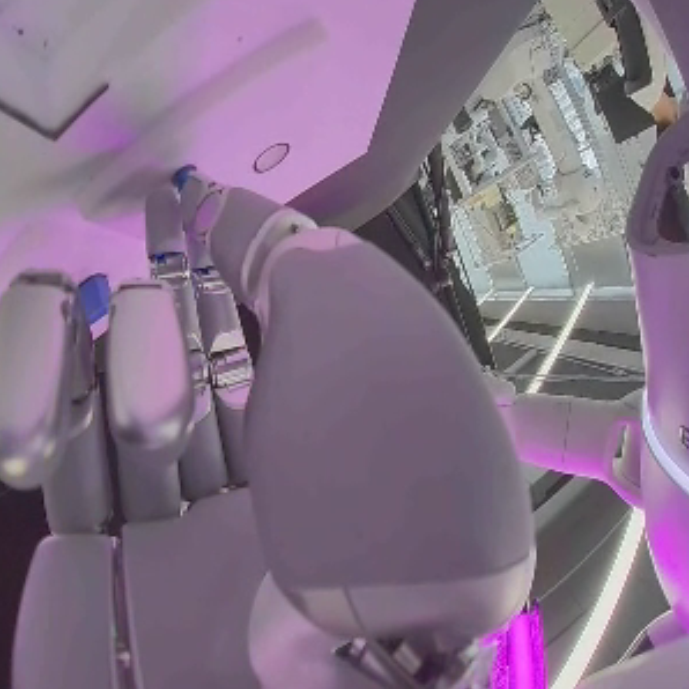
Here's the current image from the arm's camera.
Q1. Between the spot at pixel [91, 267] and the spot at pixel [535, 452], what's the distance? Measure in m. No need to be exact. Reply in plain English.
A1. Straight-line distance, the spot at pixel [91, 267] to the spot at pixel [535, 452]: 0.56 m.

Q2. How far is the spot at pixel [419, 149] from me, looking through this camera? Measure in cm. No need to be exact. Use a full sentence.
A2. Along the camera's viewing axis, the spot at pixel [419, 149] is 37 cm out.

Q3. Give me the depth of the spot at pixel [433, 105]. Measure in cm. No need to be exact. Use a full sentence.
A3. The spot at pixel [433, 105] appears at a camera distance of 25 cm.

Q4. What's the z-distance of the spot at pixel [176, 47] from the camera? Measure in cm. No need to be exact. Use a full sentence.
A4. In this image, the depth of the spot at pixel [176, 47] is roughly 6 cm.

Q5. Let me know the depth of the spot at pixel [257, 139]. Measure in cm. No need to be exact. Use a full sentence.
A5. The spot at pixel [257, 139] is at a depth of 13 cm.

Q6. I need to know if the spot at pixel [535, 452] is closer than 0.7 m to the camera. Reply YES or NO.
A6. YES

